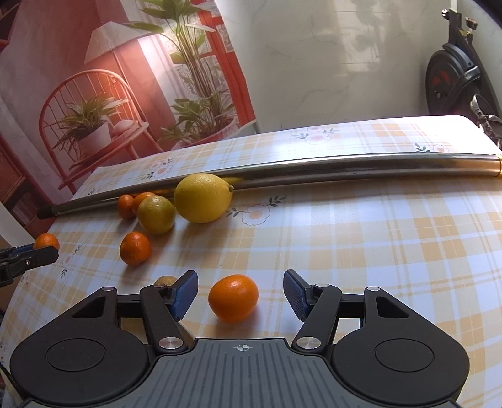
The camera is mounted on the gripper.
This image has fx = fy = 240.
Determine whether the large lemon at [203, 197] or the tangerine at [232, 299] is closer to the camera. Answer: Of the large lemon at [203, 197] and the tangerine at [232, 299], the lower depth value goes to the tangerine.
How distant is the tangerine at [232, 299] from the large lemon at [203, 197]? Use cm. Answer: The estimated distance from the tangerine at [232, 299] to the large lemon at [203, 197] is 11.3 cm.
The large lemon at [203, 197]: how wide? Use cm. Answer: The large lemon at [203, 197] has a width of 6.1 cm.
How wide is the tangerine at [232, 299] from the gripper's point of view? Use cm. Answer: The real width of the tangerine at [232, 299] is roughly 3.9 cm.
